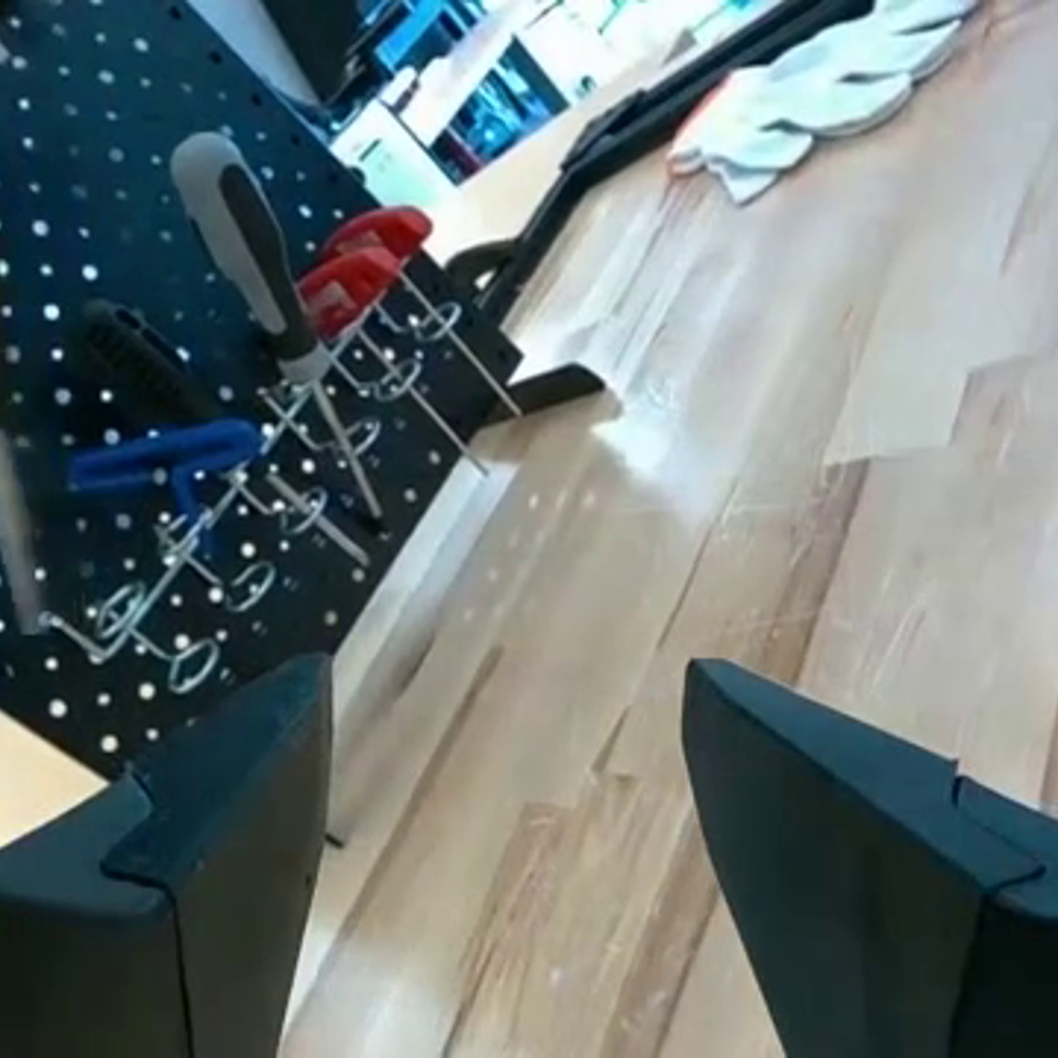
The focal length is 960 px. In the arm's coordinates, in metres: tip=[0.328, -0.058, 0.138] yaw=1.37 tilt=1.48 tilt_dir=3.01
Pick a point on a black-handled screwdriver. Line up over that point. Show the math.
Black-handled screwdriver: pixel (218, 189)
Spot straight below the gripper: below the picture
Error right in the picture ≈ -0.057 m
Error up in the picture ≈ 0.303 m
Picture right, in the arm's axes = (cos(yaw), sin(yaw)) = (cos(1.37), sin(1.37)) = (0.199, 0.980)
Picture up, in the arm's axes = (-sin(yaw), cos(yaw)) = (-0.980, 0.199)
Move = error right · picture right + error up · picture up = -0.057 · (0.199, 0.980) + 0.303 · (-0.980, 0.199) = (-0.308, 0.004) m
New position = tip + move = (0.328, -0.058) + (-0.308, 0.004) = (0.020, -0.054) m
Length of the move = √((-0.308)² + 0.004²) = 0.308 m
Already lined up (within 0.02 m)? 0.308 ≥ 0.02, so no
